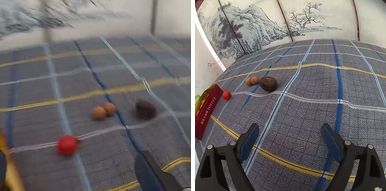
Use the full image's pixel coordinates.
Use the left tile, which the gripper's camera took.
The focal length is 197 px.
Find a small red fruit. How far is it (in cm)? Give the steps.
Location: (68, 145)
Endpoints: (64, 156), (71, 135)
Size in the image = √((71 - 64)² + (156 - 135)²) = 22 px
True size ≈ 3.4 cm
Depth = focal length · true size / size in the image = 197 · 3.4 / 22 = 30.4 cm
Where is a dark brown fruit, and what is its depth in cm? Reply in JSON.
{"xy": [146, 109], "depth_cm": 34.4}
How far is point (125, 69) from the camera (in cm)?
51.2
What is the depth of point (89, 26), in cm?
79.9
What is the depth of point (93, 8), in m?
0.756
